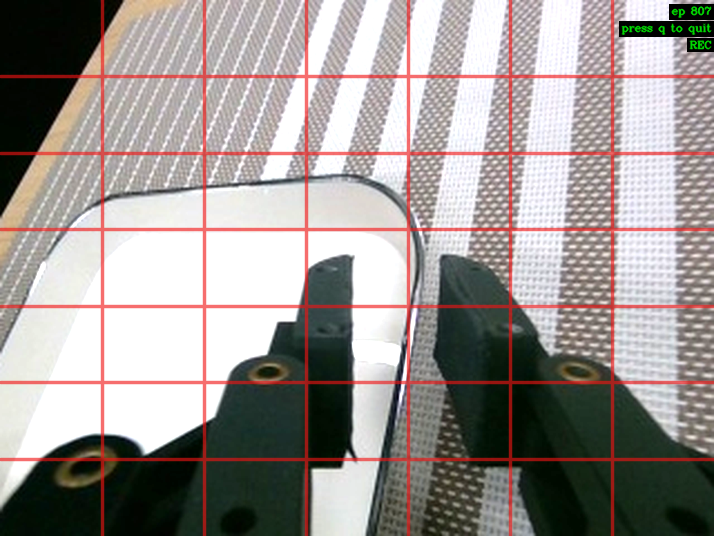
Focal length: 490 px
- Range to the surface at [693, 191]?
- about 106 mm
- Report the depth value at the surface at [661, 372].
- about 95 mm
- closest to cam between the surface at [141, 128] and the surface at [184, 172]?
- the surface at [184, 172]
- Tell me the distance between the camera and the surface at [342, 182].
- about 130 mm
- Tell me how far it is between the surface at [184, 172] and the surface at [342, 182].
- about 93 mm
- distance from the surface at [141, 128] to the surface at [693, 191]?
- about 216 mm
